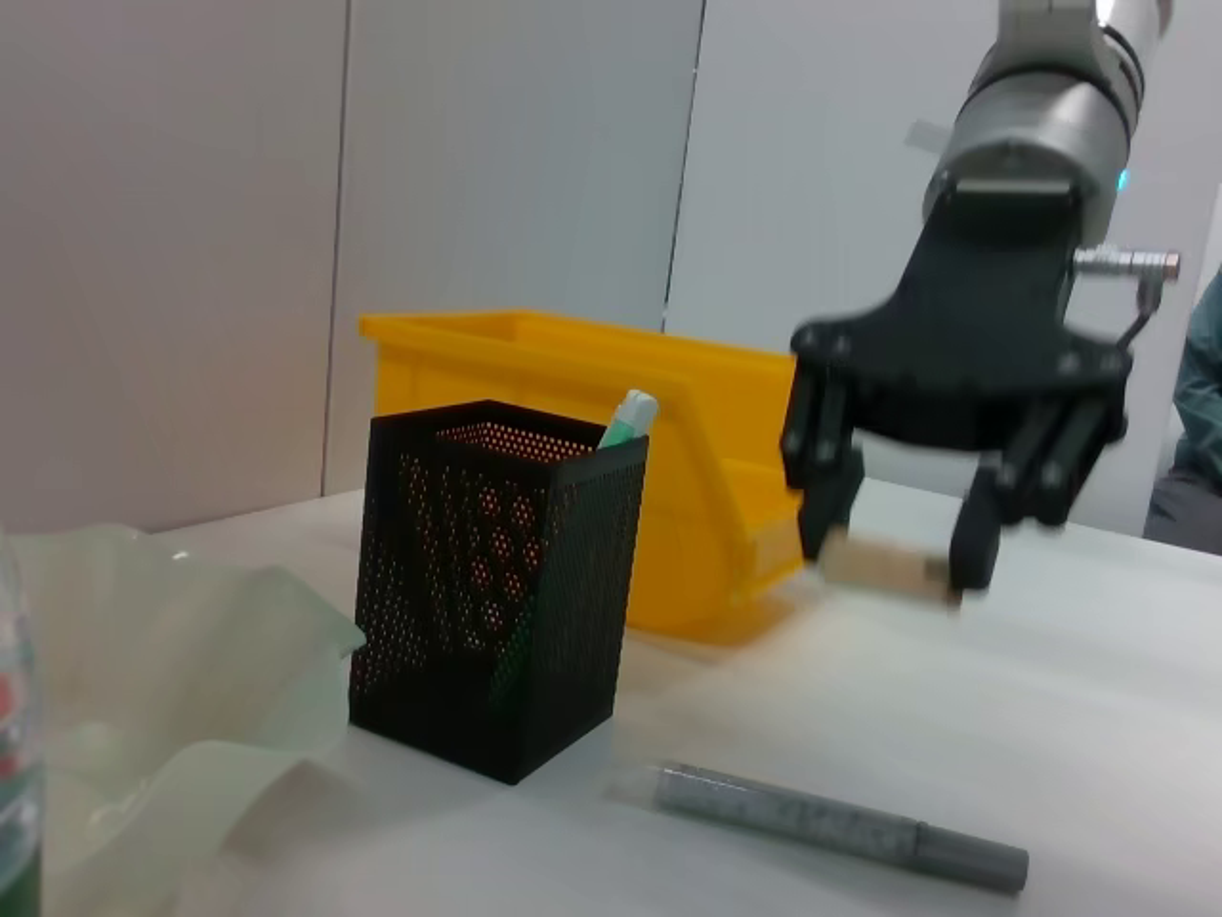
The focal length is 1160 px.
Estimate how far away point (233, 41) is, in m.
0.575
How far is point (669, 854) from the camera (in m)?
0.352
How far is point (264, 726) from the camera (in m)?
0.346
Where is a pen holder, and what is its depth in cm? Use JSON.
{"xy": [499, 539], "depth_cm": 37.1}
